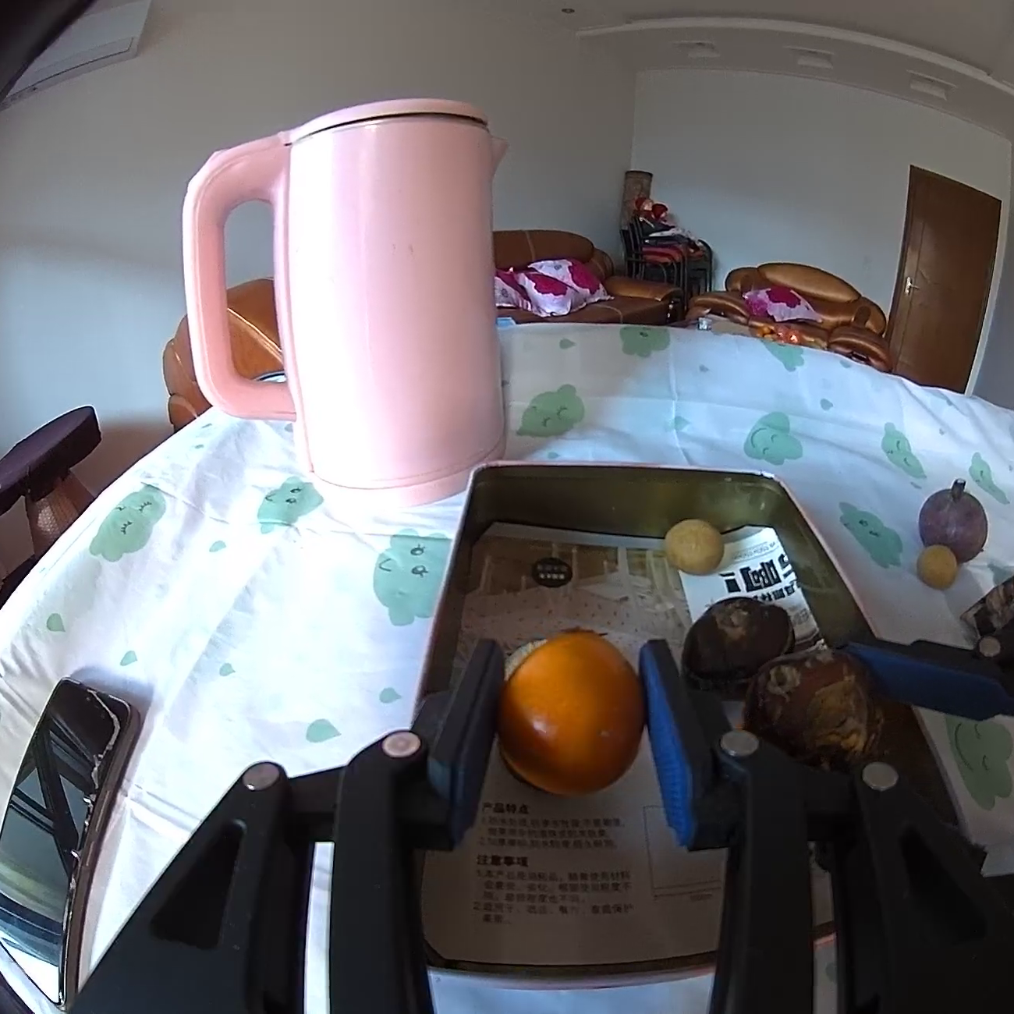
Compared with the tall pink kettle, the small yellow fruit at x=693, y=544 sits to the right in the photo.
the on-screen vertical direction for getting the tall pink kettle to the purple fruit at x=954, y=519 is down
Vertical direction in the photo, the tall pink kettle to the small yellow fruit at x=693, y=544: down.
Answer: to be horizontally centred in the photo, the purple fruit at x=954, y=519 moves left.
